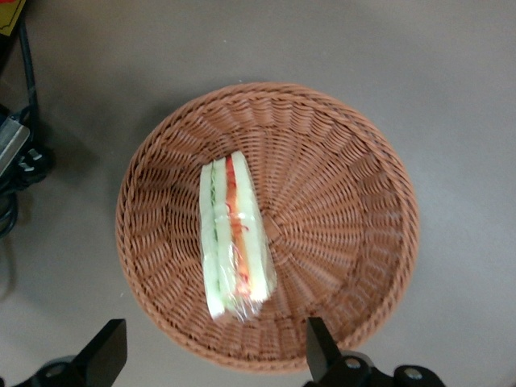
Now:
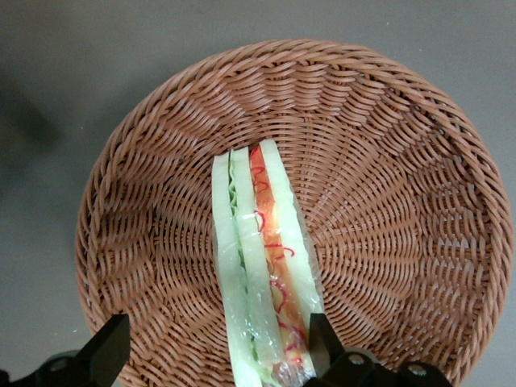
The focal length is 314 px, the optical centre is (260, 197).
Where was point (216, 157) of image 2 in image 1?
[204, 166]
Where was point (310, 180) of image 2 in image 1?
[273, 177]
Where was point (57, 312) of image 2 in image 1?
[108, 281]
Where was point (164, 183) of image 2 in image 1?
[172, 186]
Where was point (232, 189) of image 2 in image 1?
[212, 188]
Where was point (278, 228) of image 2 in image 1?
[239, 213]
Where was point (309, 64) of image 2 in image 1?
[257, 99]
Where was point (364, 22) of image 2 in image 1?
[306, 54]
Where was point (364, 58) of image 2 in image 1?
[295, 91]
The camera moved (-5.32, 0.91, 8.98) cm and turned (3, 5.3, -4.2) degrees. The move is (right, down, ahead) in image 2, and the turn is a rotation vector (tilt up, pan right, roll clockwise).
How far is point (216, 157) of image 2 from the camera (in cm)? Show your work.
Same point in image 1: (204, 166)
Lens distortion: small
Corrected for the turn = (204, 166) rotated by (-3, -5.3, 4.2) degrees = (176, 177)
Shift in x = 176 − 216 = -40 px
Pixels from centre = 176 − 260 = -84 px
Depth = (focal length × move right − pixels from centre × move ahead) / shift = (314 × (-5.32) − (-84) × 8.98) / (-40) = (-1670.48 − (-754.32)) / (-40) = -916.16 / (-40) = 22.9 cm
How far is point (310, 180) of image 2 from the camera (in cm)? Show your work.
Same point in image 1: (273, 177)
Lens distortion: small
Corrected for the turn = (273, 177) rotated by (-3, -5.3, 4.2) degrees = (245, 193)
Shift in x = 245 − 310 = -65 px
Pixels from centre = 245 − 260 = -15 px
Depth = (focal length × move right − pixels from centre × move ahead) / shift = (314 × (-5.32) − (-15) × 8.98) / (-65) = (-1670.48 − (-134.7)) / (-65) = -1535.78 / (-65) = 23.6 cm
